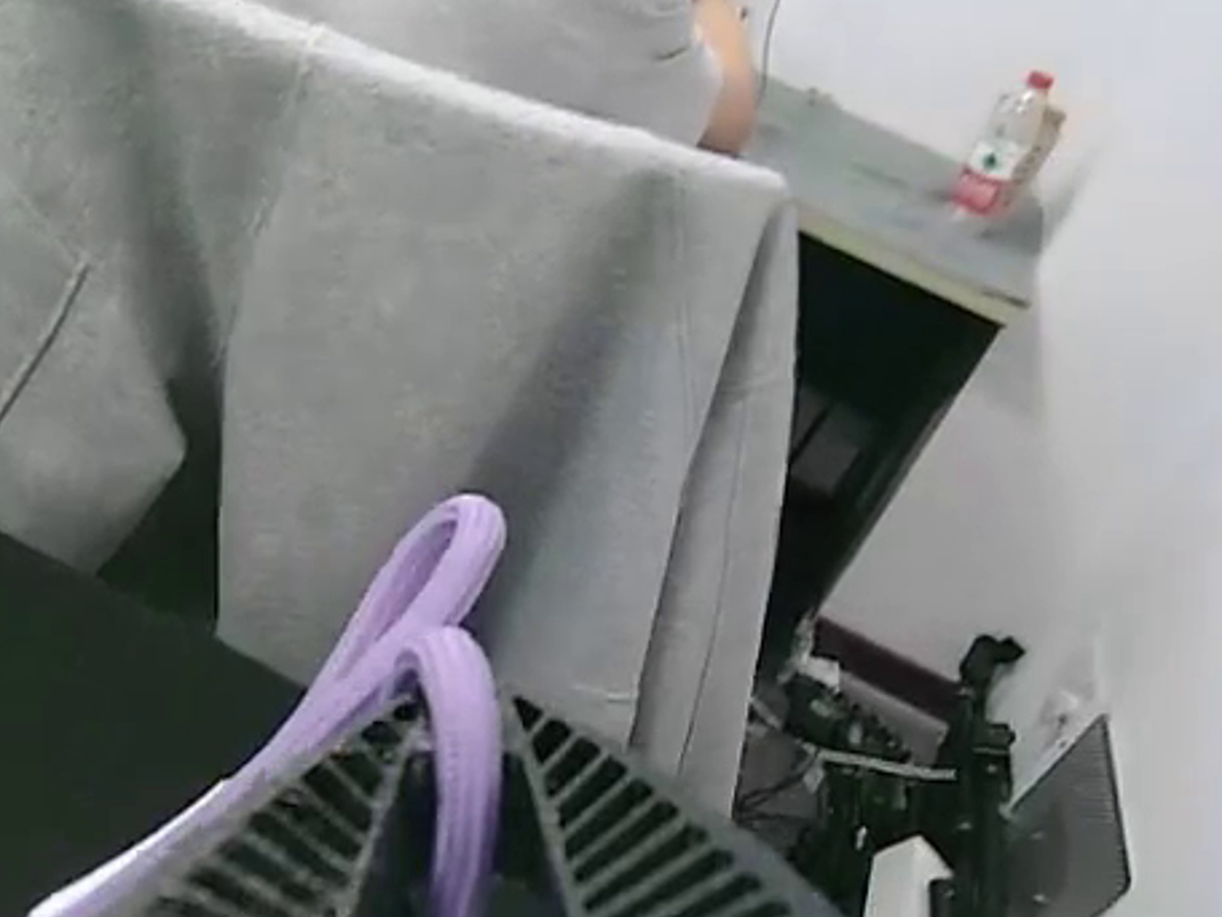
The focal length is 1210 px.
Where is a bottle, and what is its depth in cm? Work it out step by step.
Position in the image: (1008, 156)
Opposite edges: (985, 131), (1041, 163)
Apparent size = √((1041 - 985)² + (163 - 131)²) = 64 px
Actual size ≈ 8.9 cm
Depth = focal length · actual size / apparent size = 1210 · 8.9 / 64 = 168.3 cm
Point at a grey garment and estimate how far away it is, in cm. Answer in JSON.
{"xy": [121, 218], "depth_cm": 63.0}
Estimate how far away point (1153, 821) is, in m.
1.17
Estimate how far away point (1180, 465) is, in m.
1.53
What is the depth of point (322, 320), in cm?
64.0
